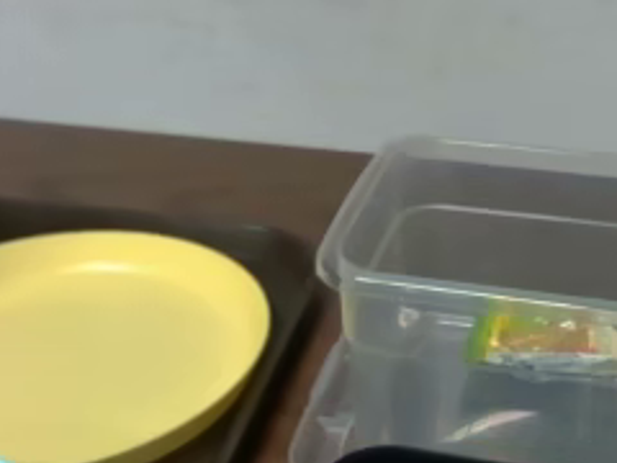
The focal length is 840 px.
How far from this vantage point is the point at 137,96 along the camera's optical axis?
656 millimetres

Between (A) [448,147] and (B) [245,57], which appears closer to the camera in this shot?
(A) [448,147]

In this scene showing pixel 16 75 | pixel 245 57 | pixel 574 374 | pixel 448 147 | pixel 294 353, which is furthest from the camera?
pixel 16 75

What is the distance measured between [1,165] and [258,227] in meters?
0.220

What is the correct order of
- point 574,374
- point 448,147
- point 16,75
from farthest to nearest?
point 16,75
point 448,147
point 574,374

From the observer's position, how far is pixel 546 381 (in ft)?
0.898

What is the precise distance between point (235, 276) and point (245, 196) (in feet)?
0.458

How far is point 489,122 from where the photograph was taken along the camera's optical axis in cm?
58.2

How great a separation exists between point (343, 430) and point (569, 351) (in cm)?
12.0

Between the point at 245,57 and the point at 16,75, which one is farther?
the point at 16,75

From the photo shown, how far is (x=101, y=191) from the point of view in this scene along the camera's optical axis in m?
0.577

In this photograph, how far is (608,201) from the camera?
0.360 metres

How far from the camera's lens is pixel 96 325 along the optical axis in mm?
427

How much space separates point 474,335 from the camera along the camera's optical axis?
10.69 inches

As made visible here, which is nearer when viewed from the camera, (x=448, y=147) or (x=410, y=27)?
(x=448, y=147)

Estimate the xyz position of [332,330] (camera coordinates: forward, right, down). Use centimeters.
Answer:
(41.5, 1.4, 4.9)

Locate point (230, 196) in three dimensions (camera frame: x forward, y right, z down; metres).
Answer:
(0.563, -0.047, -0.022)

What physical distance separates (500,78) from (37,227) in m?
0.304

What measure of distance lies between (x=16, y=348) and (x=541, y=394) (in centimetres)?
25.1

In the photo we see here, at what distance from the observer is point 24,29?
65.8cm

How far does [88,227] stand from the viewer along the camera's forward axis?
0.514 metres

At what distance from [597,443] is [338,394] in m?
0.125

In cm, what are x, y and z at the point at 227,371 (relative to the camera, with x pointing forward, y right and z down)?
(37.9, -3.3, 6.2)
